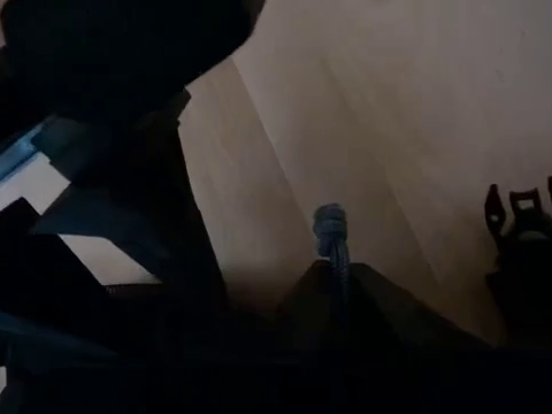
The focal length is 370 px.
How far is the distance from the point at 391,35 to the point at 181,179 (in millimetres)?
101

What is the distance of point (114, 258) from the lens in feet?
0.764

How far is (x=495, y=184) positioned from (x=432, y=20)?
0.066 m

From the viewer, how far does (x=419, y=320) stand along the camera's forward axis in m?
0.065

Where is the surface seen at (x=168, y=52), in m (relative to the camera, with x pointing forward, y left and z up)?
(0.067, 0.019, 0.027)

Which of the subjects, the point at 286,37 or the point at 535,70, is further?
the point at 286,37

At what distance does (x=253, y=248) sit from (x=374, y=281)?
114 mm

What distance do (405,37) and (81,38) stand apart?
12.0 cm

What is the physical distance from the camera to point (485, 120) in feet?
0.426

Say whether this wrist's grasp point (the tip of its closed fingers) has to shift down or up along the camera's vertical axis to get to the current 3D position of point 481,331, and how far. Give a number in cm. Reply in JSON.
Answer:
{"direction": "down", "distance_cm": 2.7}

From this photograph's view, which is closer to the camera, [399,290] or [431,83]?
[399,290]

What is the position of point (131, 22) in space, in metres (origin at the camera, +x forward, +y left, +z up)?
(0.065, 0.025, 0.031)

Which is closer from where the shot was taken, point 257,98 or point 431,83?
point 431,83

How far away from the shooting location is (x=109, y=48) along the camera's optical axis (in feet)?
0.224

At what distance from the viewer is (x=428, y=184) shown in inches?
5.61

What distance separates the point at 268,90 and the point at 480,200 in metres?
0.108

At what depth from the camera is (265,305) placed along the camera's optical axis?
0.192 m

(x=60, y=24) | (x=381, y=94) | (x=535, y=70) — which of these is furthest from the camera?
(x=381, y=94)

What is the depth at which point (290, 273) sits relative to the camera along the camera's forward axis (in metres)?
0.182

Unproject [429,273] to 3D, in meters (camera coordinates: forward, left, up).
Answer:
(0.145, -0.061, -0.026)

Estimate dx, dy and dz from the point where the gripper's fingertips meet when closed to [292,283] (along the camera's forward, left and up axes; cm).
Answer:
(7.3, 0.8, -1.7)

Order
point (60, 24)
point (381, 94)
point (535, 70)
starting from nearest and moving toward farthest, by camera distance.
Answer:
point (60, 24) < point (535, 70) < point (381, 94)

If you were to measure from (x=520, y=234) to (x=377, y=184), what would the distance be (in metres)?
0.055

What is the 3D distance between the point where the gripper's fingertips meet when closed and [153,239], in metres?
0.055

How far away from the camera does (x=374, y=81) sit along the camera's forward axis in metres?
0.152

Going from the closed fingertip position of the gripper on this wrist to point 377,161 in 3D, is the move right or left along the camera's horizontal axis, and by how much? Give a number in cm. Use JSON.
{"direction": "right", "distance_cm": 2.7}

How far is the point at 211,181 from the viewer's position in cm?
20.8
